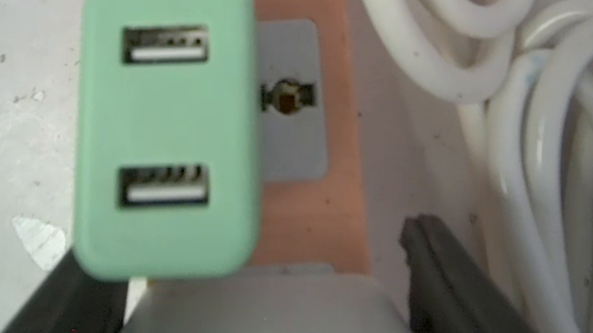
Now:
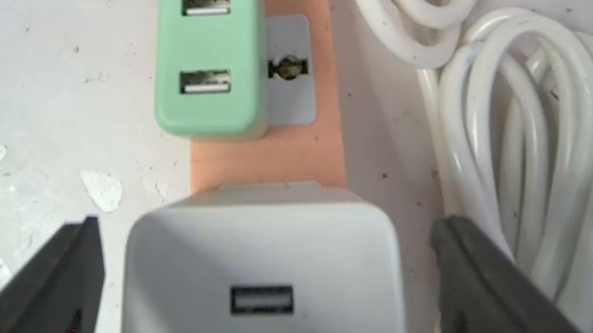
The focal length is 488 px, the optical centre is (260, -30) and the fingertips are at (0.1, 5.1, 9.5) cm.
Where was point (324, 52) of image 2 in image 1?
[338, 74]
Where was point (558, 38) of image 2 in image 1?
out of view
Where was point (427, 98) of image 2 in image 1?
[470, 137]
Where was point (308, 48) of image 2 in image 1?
[316, 69]
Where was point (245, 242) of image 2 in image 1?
out of view
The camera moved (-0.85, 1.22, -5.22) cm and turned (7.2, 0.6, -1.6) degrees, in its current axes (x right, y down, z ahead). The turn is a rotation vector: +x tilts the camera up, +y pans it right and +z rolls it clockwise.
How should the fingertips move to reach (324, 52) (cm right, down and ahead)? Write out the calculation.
Match in image 1: (338, 74)
Lens distortion: small
Without the rotation = (338, 74) rotated by (-7.2, -0.6, 1.6) degrees = (332, 142)
Parallax in y = 142 - 52 = 90 px
Pixels from centre = 142 - (-30) = 172 px
Depth = (focal length · move down - pixels from centre · move ahead) / parallax = (488 · 1.22 - 172 · (-5.22)) / 90 = (595.36 - (-897.84)) / 90 = 1493.2 / 90 = 16.6 cm
Right of the camera ≈ 2.2 cm
Down from the camera ≈ 2.6 cm
Offset = (right, down, depth) - fingertips = (2.2, 2.6, 16.6) - (0.1, 5.1, 9.5) = (2.1, -2.5, 7.1) cm
Between the fingers? no
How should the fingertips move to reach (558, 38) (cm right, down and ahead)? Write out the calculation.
Match in image 1: out of view, so can't triangulate
Estimated depth ≈ 15.9 cm
Right of the camera = (x - centre x) · depth / focal length = (558 - 260) · 15.9 / 488 = 9.7 cm
Down from the camera = (y - centre y) · depth / focal length = (38 - (-30)) · 15.9 / 488 = 2.2 cm
Offset = (right, down, depth) - fingertips = (9.7, 2.2, 15.9) - (0.1, 5.1, 9.5) = (9.6, -2.9, 6.4) cm
Between the fingers? no
